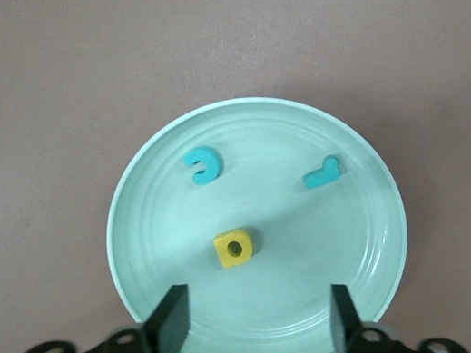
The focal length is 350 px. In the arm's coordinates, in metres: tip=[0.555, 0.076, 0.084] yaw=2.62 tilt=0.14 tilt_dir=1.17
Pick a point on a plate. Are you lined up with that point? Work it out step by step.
Plate: at (259, 312)
Going straight down, the gripper lands at: (264, 227)
Error right in the image: about -0.006 m
Error up in the image: about -0.066 m
Image right, in the arm's axes = (cos(yaw), sin(yaw)) = (cos(2.62), sin(2.62)) = (-0.867, 0.498)
Image up, in the arm's axes = (-sin(yaw), cos(yaw)) = (-0.498, -0.867)
Move = error right * image right + error up * image up = -0.006 * (-0.867, 0.498) + (-0.066) * (-0.498, -0.867) = (0.038, 0.054) m
Goal = tip + move = (0.555, 0.076) + (0.038, 0.054) = (0.593, 0.130) m
Length of the move = sqrt(0.038^2 + 0.054^2) = 0.066 m
Lined up (within 0.02 m)? 0.066 >= 0.02, so no
